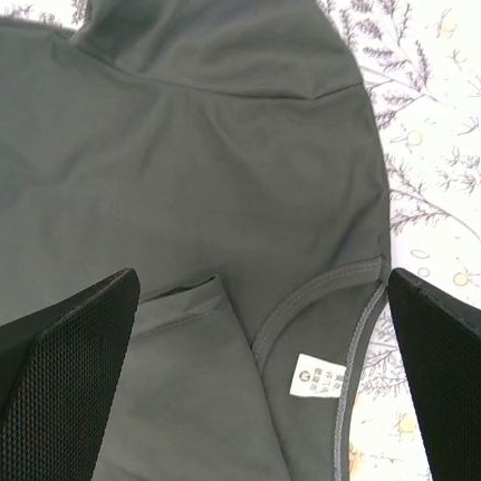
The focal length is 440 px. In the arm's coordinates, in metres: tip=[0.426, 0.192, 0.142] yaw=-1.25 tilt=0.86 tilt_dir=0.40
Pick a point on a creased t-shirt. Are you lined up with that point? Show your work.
Creased t-shirt: at (184, 140)
Where the gripper would land if it went straight down: (284, 250)
Error right in the picture ≈ -0.062 m
Error up in the picture ≈ 0.069 m
Picture right, in the arm's axes = (cos(yaw), sin(yaw)) = (cos(-1.25), sin(-1.25)) = (0.315, -0.949)
Picture up, in the arm's axes = (-sin(yaw), cos(yaw)) = (0.949, 0.315)
Move = error right * picture right + error up * picture up = -0.062 * (0.315, -0.949) + 0.069 * (0.949, 0.315) = (0.046, 0.081) m
Target = tip + move = (0.426, 0.192) + (0.046, 0.081) = (0.472, 0.273) m
Distance to move = sqrt(0.046^2 + 0.081^2) = 0.093 m
Lined up (within 0.02 m)? 0.093 >= 0.02, so no
